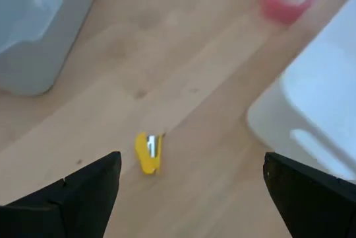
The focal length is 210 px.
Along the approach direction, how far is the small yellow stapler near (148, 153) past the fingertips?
Approximately 3.1 inches
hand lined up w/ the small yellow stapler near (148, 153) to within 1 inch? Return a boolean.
False
